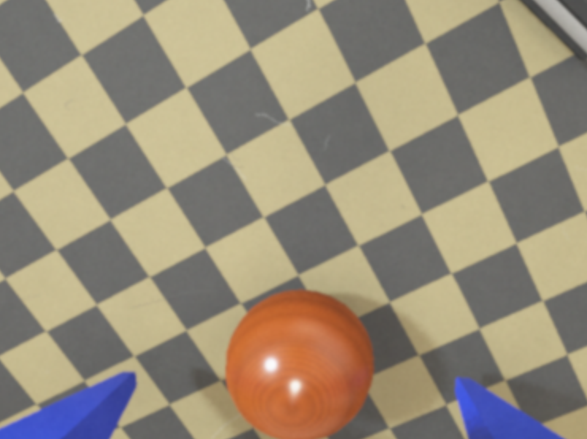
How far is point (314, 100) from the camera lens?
0.376 ft

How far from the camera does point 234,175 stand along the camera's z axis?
12.2cm

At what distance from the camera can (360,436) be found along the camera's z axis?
0.448 ft

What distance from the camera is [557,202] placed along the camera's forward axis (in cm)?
11.3

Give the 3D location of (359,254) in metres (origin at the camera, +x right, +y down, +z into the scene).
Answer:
(0.017, 0.009, 0.123)

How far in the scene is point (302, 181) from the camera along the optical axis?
0.12 metres

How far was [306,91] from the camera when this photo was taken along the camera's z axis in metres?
0.11

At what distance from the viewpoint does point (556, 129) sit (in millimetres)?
109

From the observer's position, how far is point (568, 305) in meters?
0.12

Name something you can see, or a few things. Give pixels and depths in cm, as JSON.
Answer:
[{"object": "ball", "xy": [299, 365], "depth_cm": 9.7}]
